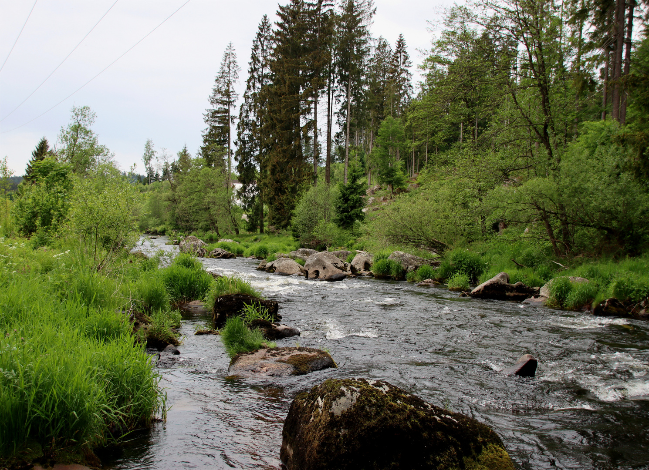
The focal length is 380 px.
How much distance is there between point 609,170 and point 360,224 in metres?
17.3

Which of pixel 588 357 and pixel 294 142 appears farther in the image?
pixel 294 142

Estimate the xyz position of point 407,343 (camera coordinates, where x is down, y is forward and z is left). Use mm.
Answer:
(2317, 8086, -1778)

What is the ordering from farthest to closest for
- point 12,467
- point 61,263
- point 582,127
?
1. point 582,127
2. point 61,263
3. point 12,467

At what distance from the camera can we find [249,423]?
4.41 m

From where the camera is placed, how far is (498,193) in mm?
15414

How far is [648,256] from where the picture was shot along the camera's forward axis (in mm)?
12031

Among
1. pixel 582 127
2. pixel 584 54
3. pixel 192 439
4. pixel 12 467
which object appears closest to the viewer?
pixel 12 467

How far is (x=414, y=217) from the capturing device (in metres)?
19.9

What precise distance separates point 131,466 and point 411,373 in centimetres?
428

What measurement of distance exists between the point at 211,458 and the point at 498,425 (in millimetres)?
3283

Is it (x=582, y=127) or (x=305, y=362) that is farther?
(x=582, y=127)

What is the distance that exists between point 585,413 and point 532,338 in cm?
362

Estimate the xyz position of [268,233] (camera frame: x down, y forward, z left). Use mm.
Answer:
(-115, 40031, 5862)

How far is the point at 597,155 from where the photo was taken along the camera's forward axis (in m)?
13.6

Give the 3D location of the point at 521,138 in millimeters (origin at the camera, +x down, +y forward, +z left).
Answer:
(-4408, 17250, -8964)

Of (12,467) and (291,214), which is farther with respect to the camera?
(291,214)

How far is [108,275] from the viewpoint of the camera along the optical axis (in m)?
8.17

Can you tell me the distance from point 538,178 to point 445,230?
5378 mm

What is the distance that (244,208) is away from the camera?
45.0 metres

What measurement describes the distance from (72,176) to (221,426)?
19.6m

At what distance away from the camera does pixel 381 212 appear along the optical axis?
2142cm

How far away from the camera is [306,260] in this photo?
20672 mm
